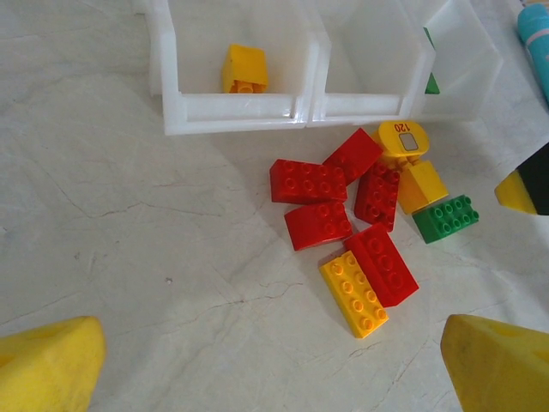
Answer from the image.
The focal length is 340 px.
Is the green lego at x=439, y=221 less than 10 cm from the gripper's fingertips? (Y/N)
N
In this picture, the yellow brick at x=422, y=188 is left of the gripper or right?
right
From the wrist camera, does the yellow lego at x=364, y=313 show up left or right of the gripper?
right
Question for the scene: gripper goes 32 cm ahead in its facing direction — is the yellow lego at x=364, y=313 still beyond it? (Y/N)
N
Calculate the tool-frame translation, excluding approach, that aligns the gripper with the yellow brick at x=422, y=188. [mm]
right 142, then down 49
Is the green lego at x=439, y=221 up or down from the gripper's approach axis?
down
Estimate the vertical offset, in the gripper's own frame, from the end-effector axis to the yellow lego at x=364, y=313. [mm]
down 121
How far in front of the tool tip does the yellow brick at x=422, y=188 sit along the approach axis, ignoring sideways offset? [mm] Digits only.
220
